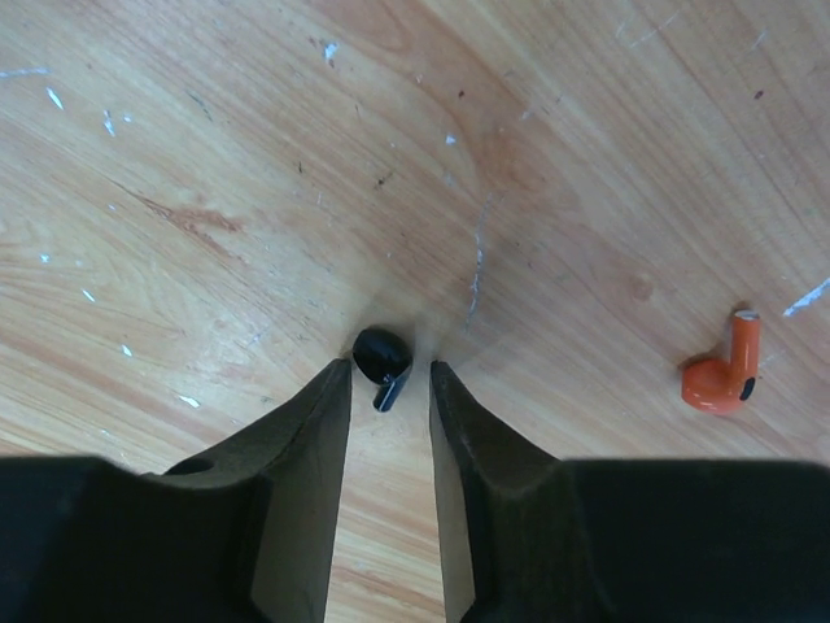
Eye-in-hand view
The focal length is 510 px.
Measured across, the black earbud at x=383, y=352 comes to 15 mm.
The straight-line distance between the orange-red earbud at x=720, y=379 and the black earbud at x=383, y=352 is 94 mm.
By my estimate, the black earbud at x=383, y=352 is 141 mm from the camera.
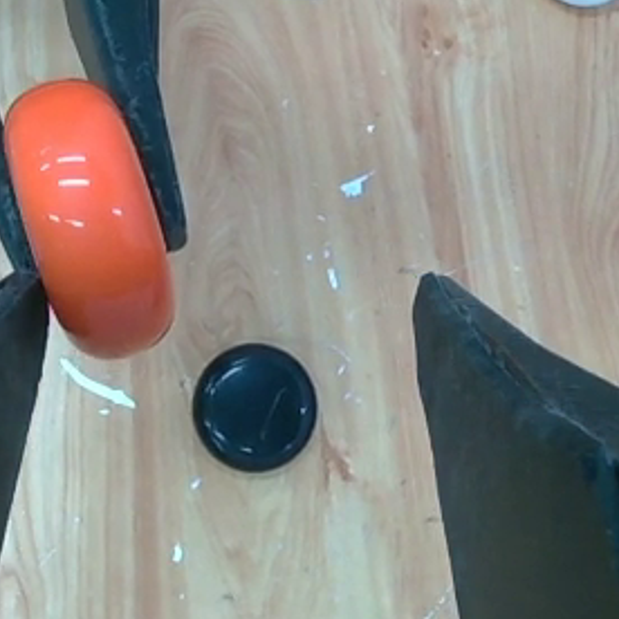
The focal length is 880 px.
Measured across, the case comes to 21 mm.
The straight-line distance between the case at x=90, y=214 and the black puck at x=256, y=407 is 220 mm.
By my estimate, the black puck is 336 mm from the camera.
